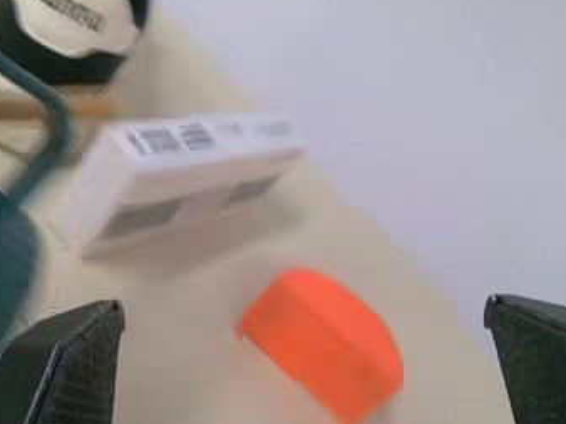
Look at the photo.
Is point (287, 295) located more distant from the camera compared to point (540, 419)? -> Yes.
I want to know how far the white box at (181, 173) is from point (216, 369). -> About 11.5 cm.
What is the depth value of the white box at (181, 173)? -> About 37.0 cm.
So is point (548, 394) further from the camera than 20 cm, would you say? -> No.
For point (168, 186) and point (62, 366), whose distance to the camera is larger? -> Point (168, 186).
the camera and point (218, 168) more than 80 cm apart? -> No.
Give an estimate of the distance between point (548, 394) and point (287, 295). -> About 31.2 cm.
what depth is point (216, 369) at -> About 38.0 cm.
